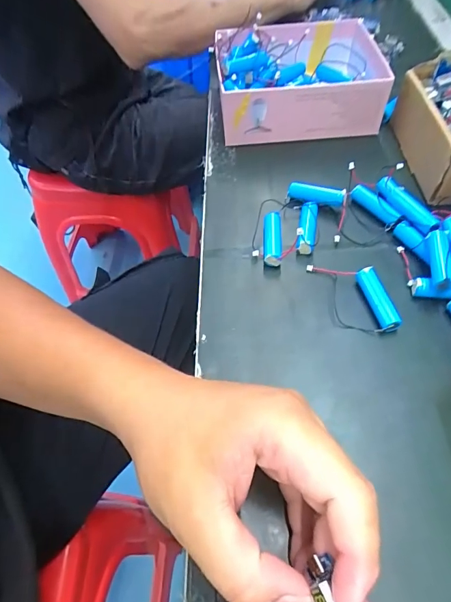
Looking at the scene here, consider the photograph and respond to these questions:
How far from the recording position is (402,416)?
0.818 feet

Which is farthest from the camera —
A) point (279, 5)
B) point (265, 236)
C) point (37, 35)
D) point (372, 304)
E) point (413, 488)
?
point (37, 35)

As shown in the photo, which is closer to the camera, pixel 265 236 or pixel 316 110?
pixel 265 236

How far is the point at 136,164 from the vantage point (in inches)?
30.86

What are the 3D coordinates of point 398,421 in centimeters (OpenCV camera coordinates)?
(10.9, 7.6, 24.8)

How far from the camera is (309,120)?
0.398m

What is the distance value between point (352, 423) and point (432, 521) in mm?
65

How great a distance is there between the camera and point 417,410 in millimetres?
250

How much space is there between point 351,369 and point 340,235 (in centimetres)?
11.9

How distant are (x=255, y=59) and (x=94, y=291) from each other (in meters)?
0.338

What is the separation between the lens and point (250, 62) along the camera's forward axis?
427mm

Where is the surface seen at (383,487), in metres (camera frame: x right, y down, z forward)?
(0.092, 0.108, 0.228)

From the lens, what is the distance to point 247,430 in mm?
167

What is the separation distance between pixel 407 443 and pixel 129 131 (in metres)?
0.689

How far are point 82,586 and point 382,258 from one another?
0.509 m

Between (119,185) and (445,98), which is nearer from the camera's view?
(445,98)

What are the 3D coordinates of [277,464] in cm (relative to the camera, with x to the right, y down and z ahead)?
(2.1, 6.8, 16.3)

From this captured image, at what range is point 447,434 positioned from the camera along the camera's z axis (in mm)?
241

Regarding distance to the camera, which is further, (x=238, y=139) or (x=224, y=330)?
(x=238, y=139)

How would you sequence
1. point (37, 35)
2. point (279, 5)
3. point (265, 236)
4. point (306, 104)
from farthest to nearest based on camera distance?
point (37, 35) → point (279, 5) → point (306, 104) → point (265, 236)

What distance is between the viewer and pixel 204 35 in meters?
0.518

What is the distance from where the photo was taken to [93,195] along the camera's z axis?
877 millimetres
